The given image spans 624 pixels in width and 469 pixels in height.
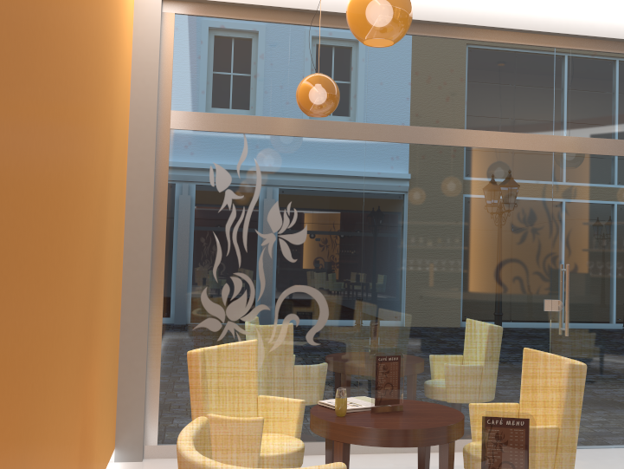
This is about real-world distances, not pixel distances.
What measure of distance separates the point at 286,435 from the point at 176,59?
9.90 ft

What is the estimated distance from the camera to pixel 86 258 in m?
3.90

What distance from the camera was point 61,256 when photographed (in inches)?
126

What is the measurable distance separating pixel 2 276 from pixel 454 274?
4.52 m

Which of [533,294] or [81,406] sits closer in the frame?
[81,406]

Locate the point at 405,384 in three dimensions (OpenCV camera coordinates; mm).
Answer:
(756, 1208, 6182)

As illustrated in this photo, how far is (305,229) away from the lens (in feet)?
20.0

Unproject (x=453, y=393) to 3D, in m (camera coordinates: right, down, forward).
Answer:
(1.16, 1.29, 6.24)

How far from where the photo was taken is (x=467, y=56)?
633cm

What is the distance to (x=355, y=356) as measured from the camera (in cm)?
613

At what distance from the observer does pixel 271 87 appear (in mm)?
6088

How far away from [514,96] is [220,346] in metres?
3.35

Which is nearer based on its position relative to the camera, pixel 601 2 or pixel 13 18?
pixel 13 18

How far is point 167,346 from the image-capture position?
19.4ft

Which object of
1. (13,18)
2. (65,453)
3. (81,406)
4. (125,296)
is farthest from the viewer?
(125,296)

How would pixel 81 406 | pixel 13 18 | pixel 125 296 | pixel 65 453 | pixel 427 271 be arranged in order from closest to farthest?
pixel 13 18 < pixel 65 453 < pixel 81 406 < pixel 125 296 < pixel 427 271

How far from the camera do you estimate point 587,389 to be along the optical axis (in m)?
6.41

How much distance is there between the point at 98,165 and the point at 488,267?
3.42 m

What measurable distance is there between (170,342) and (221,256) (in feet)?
2.48

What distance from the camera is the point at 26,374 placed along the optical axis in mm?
2626

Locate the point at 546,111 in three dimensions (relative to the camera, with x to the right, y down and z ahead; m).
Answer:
(2.00, -1.05, 6.42)

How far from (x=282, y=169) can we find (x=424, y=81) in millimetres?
1390

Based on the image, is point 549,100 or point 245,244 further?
point 549,100
